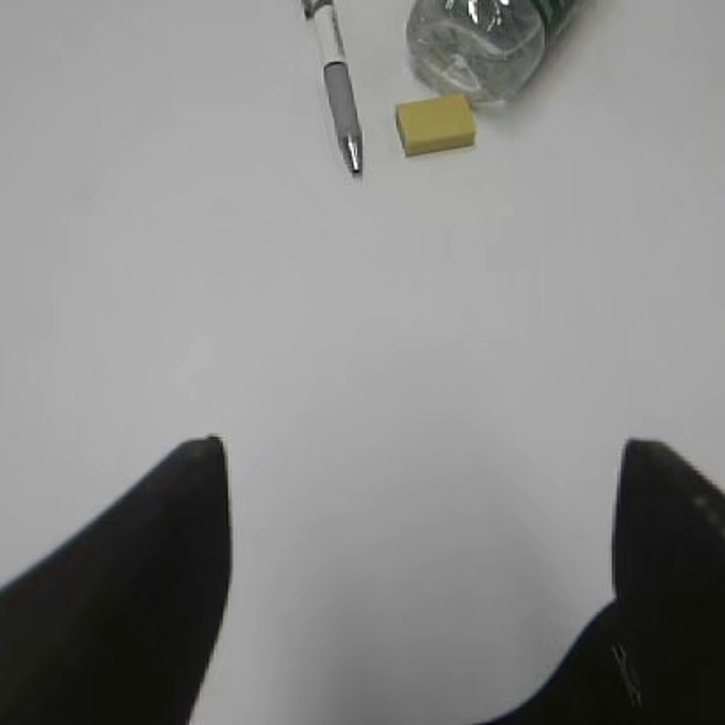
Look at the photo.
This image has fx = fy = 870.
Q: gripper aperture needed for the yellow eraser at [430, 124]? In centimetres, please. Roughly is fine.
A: 2 centimetres
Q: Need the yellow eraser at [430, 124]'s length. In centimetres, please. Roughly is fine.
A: 3 centimetres
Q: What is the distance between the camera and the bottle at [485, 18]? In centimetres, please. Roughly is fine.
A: 36 centimetres
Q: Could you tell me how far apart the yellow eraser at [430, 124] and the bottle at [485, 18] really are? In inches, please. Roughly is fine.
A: 2 inches
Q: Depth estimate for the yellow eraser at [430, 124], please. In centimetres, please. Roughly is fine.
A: 38 centimetres
